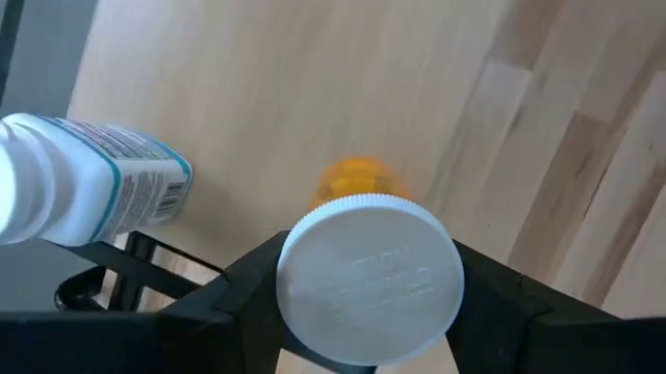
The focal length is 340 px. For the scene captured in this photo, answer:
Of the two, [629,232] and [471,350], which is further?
[629,232]

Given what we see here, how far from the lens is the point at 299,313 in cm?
8.5

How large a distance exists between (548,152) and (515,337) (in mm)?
278

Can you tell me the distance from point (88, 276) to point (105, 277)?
1.7 centimetres

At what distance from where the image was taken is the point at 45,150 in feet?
0.377

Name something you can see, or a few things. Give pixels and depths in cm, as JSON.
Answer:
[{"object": "white bottle", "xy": [88, 187], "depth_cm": 12.1}]

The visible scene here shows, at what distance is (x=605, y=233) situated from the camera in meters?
0.286

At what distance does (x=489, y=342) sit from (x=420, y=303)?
21 millimetres

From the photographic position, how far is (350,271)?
0.085 m

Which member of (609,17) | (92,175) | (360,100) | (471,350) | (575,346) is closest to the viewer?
(575,346)

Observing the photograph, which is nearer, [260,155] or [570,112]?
[260,155]

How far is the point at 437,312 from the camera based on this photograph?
0.088 m

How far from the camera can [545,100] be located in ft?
0.932

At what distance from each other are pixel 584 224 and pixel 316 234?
30.2cm

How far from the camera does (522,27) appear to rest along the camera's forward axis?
11.07 inches

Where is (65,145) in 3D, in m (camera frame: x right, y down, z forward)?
(-0.097, -0.016, 0.120)

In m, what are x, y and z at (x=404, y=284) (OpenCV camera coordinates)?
(0.018, 0.024, 0.087)

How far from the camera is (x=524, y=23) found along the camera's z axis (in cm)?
28.1
